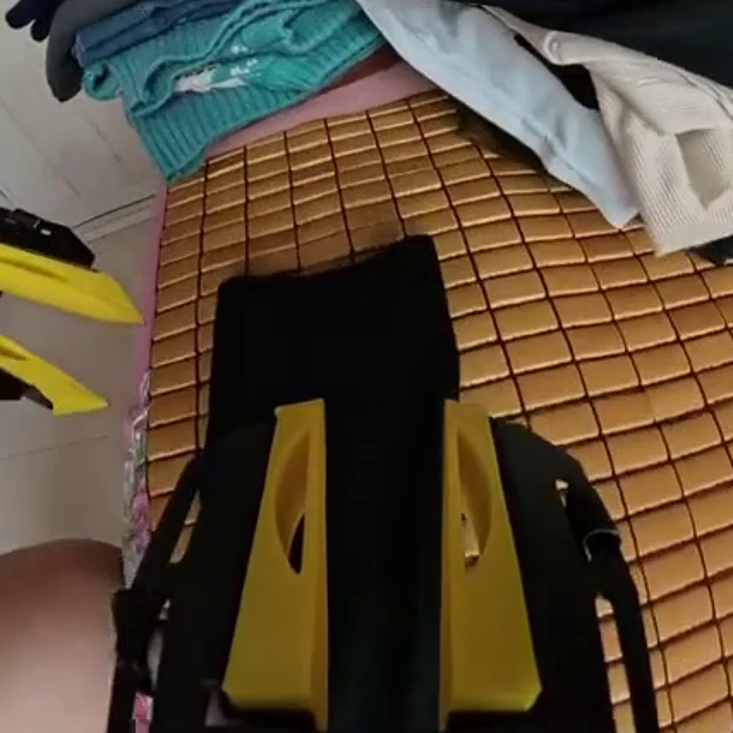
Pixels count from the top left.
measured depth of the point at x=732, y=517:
0.190 m
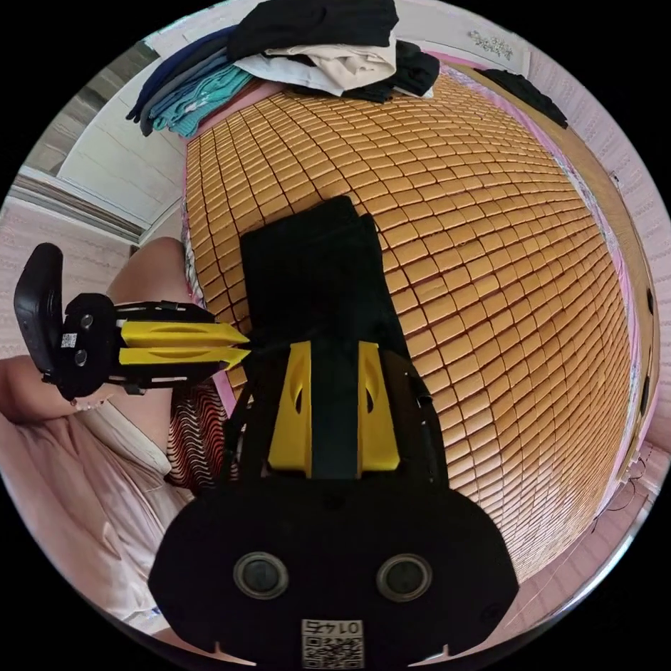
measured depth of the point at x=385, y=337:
0.219 m
